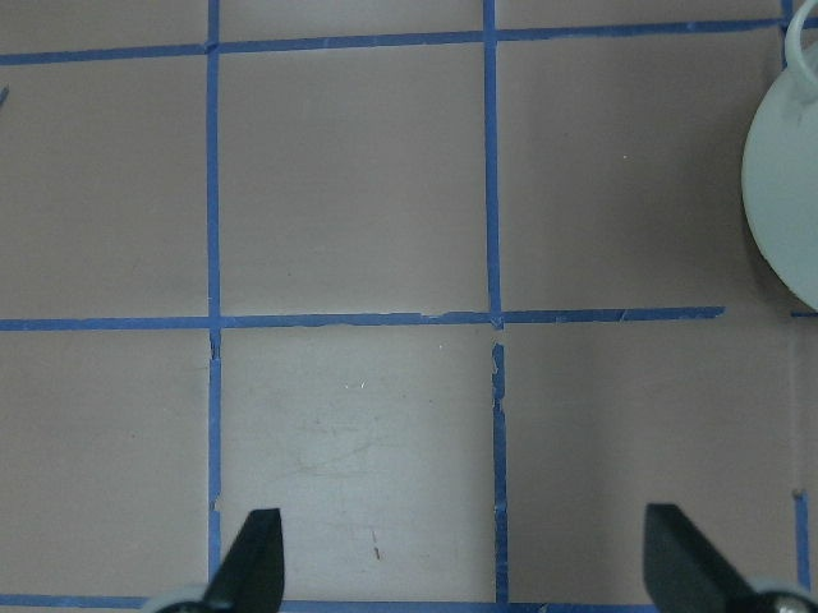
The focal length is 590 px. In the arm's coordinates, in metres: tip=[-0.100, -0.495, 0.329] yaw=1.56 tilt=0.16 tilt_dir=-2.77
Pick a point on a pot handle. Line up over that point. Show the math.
Pot handle: pixel (796, 64)
Where the gripper would land: (452, 394)
Error right in the image ≈ 0.253 m
Error up in the image ≈ 0.245 m
Image right, in the arm's axes = (cos(yaw), sin(yaw)) = (cos(1.56), sin(1.56)) = (0.011, 1.000)
Image up, in the arm's axes = (-sin(yaw), cos(yaw)) = (-1.000, 0.011)
Move = error right × image right + error up × image up = 0.253 × (0.011, 1.000) + 0.245 × (-1.000, 0.011) = (-0.242, 0.256) m
New position = tip + move = (-0.100, -0.495) + (-0.242, 0.256) = (-0.342, -0.239) m
Length of the move = √((-0.242)² + 0.256²) = 0.352 m
Lined up before the move (within 0.02 m)? 0.352 ≥ 0.02, so no
